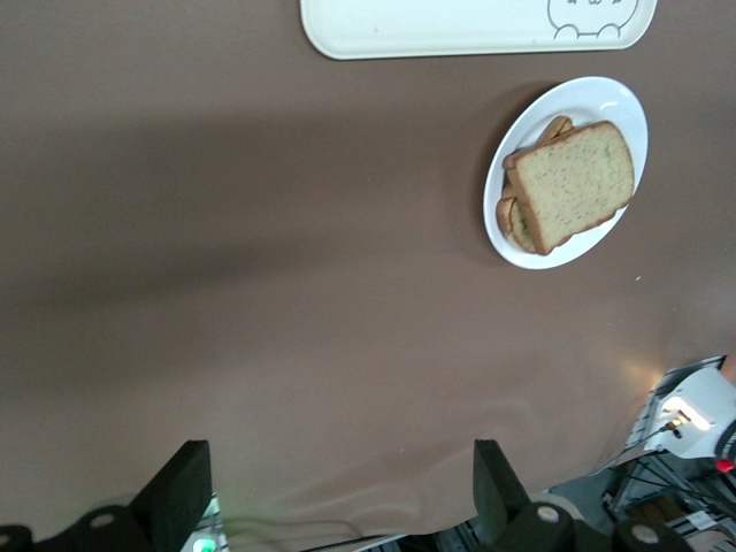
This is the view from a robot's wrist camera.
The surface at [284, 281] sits 47 cm from the camera.
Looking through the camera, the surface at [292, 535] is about 67 cm away.
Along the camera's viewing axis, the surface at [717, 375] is 87 cm out.
